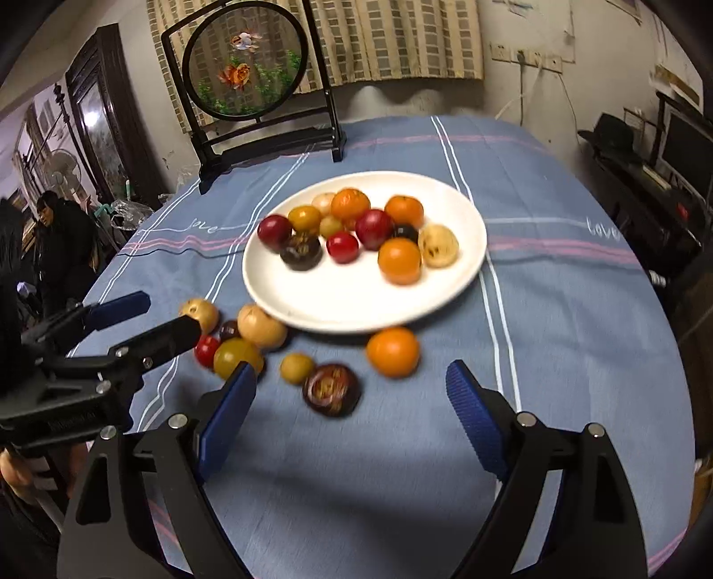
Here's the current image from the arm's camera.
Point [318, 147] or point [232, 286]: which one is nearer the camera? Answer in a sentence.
Of point [318, 147] and point [232, 286], the camera is closer to point [232, 286].
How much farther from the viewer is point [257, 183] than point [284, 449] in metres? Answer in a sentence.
Behind point [284, 449], at a greater camera distance, sits point [257, 183], by 0.31 m.
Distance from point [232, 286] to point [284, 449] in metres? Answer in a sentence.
In the real scene, point [284, 449] and point [232, 286] are separated by 0.20 m, point to point.
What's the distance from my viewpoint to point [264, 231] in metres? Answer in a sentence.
Relative to the camera, point [264, 231] sits at a depth of 0.29 m.
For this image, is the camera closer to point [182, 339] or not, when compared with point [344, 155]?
Yes.
